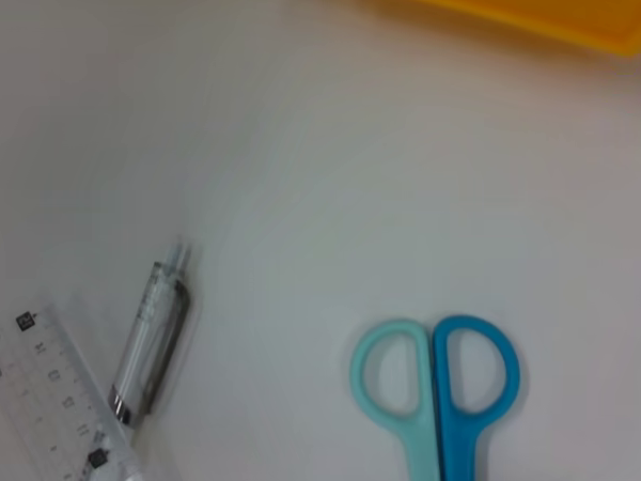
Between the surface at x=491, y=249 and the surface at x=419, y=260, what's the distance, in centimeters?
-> 2.4 centimeters.
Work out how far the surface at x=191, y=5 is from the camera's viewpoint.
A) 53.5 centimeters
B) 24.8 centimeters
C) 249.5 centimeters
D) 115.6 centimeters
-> B
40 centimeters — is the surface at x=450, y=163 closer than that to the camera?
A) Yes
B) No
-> A
